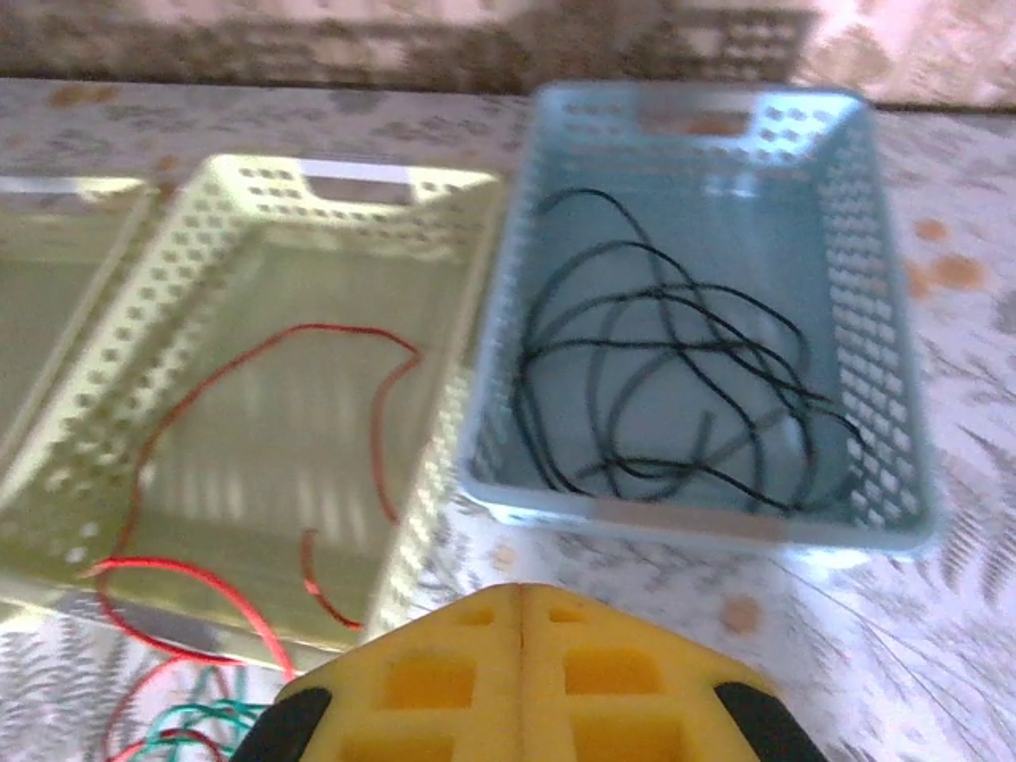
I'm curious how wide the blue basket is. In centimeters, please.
20.4
